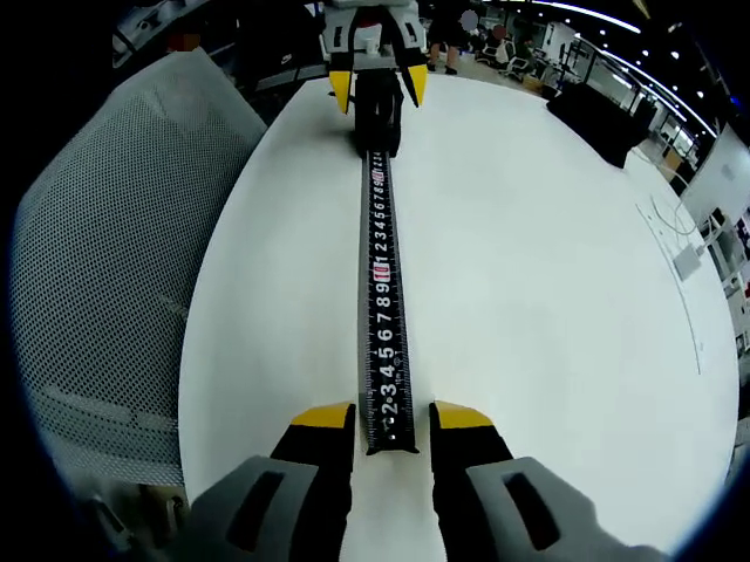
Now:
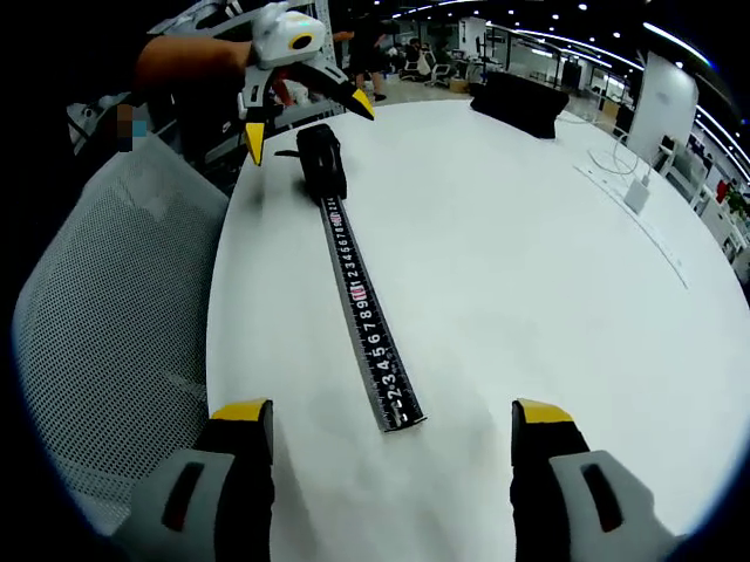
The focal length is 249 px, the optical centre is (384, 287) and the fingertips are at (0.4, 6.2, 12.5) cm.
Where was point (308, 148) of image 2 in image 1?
[367, 92]
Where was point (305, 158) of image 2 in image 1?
[360, 104]
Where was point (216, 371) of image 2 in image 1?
[202, 305]
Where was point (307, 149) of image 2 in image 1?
[365, 93]
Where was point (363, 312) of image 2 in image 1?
[381, 298]
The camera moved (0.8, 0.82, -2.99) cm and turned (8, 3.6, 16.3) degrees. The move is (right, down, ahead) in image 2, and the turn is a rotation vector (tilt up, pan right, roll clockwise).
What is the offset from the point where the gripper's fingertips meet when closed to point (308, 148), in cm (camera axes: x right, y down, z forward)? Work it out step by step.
Match in image 1: (367, 92)
Lens distortion: too large to triangulate
Depth: about 23.1 cm
Right of the camera: about -8.2 cm
Down from the camera: about -15.1 cm
Offset = (right, down, depth) - fingertips = (-8.2, -15.1, 23.1) - (0.4, 6.2, 12.5) = (-8.6, -21.3, 10.6) cm
Between the fingers? no
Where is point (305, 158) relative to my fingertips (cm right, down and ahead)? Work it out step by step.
Match in image 1: (360, 104)
Lens distortion: too large to triangulate
Depth: about 24.0 cm
Right of the camera: about -8.8 cm
Down from the camera: about -14.3 cm
Offset = (right, down, depth) - fingertips = (-8.8, -14.3, 24.0) - (0.4, 6.2, 12.5) = (-9.2, -20.5, 11.5) cm
Between the fingers? no
